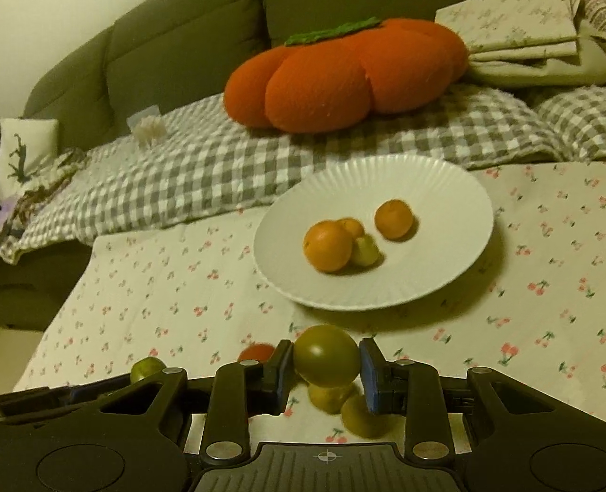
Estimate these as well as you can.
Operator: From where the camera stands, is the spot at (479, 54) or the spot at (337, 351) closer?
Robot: Out of the spot at (479, 54) and the spot at (337, 351), closest to the camera is the spot at (337, 351).
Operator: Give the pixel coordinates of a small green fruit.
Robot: (366, 251)
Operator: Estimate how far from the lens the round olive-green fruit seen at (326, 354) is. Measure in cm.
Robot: The z-distance from the camera to the round olive-green fruit seen at (326, 354) is 12.8 centimetres.
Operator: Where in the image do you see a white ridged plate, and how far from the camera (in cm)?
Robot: (446, 200), 30.6 centimetres
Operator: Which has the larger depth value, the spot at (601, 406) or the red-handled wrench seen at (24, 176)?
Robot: I can't see the red-handled wrench here.
